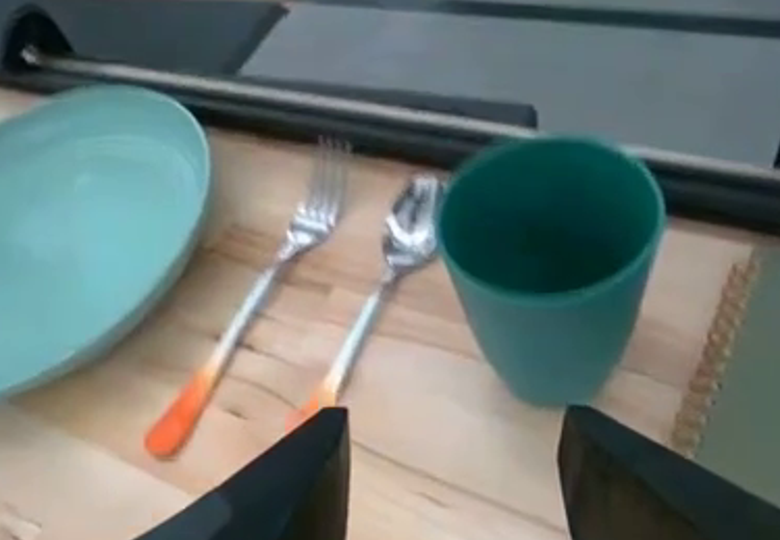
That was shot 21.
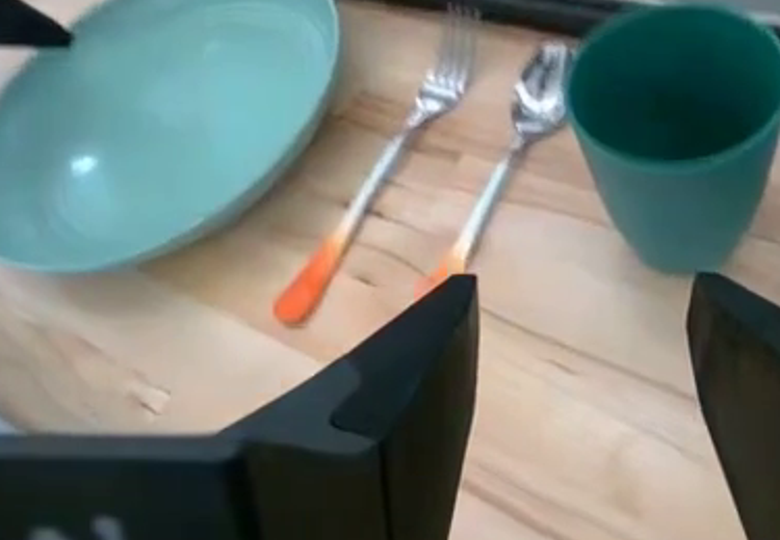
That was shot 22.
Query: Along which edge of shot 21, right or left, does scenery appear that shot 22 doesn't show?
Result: Right.
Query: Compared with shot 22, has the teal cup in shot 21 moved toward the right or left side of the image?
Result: Left.
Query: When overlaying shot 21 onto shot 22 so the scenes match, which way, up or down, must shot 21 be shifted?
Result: Up.
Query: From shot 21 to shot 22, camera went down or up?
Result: Down.
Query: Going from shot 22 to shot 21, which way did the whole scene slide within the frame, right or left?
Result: Left.
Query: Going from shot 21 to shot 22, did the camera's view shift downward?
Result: Yes.
